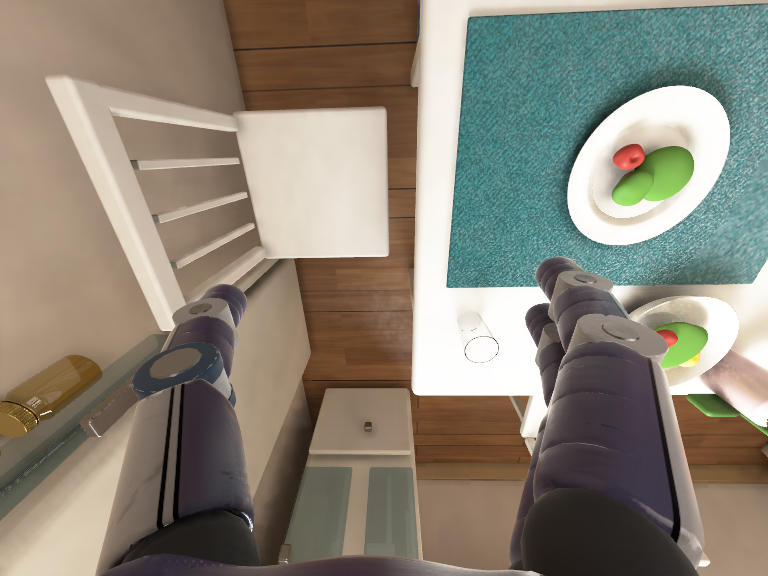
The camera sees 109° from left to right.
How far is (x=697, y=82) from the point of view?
1.454 ft

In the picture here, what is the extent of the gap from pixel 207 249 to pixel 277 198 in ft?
0.927

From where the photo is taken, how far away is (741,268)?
0.579m

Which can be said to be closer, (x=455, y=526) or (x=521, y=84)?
(x=521, y=84)

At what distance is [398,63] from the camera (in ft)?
3.477

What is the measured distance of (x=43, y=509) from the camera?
1.311 feet

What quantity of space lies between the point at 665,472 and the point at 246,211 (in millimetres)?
1298

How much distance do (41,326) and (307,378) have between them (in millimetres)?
1419

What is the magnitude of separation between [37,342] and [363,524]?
121.1 centimetres

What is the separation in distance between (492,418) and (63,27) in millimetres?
2388

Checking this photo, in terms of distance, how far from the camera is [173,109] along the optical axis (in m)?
0.521

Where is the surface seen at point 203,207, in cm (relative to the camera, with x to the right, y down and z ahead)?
(-40.5, -18.1, 61.5)

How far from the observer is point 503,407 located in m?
1.858

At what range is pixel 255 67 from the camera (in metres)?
1.076

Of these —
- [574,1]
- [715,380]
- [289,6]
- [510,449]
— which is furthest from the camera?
[510,449]

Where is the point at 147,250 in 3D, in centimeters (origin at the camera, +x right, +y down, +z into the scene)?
(-39.8, -6.3, 46.2)

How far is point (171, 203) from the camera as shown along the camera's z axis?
2.454 feet

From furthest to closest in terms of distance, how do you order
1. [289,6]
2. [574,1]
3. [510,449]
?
[510,449], [289,6], [574,1]

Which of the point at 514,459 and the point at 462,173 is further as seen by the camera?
the point at 514,459

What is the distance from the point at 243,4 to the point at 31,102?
0.900 metres

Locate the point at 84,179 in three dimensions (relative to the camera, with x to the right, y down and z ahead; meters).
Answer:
(-0.586, -0.212, 0.537)

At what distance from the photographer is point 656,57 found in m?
0.431

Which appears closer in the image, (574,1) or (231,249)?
(574,1)
